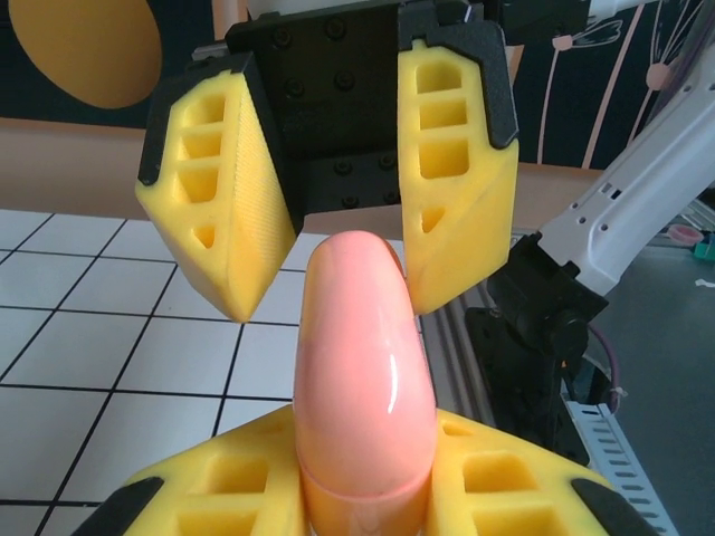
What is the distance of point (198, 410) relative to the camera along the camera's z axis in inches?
15.34

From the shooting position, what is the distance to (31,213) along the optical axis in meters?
0.613

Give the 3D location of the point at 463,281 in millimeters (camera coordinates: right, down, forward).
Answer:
(24, 3, 97)

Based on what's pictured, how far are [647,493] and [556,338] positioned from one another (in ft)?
0.522

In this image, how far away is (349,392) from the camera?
0.059 metres

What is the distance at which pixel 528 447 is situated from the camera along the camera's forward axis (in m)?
0.071

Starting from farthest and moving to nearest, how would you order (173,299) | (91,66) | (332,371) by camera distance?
(91,66), (173,299), (332,371)

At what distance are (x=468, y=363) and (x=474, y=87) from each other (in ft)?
1.335

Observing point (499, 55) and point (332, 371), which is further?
point (499, 55)

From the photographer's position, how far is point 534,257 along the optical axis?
1.218 feet

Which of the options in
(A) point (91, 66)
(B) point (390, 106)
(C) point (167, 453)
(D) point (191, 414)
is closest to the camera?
(B) point (390, 106)

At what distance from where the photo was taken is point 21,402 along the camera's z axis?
1.237 ft

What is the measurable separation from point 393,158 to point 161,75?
0.551m

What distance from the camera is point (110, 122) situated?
2.009ft

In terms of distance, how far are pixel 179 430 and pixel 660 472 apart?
0.424m

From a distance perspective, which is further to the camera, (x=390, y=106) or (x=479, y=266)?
(x=390, y=106)

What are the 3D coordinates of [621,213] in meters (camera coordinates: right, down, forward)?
(0.200, -0.043, 0.329)

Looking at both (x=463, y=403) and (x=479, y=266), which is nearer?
(x=479, y=266)

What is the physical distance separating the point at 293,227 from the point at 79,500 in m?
0.307

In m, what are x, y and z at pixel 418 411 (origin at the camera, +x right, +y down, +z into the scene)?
(0.009, 0.020, 0.062)

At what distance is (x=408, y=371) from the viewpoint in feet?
0.207

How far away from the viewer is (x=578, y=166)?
0.666 meters

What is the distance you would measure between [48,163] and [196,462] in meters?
0.740
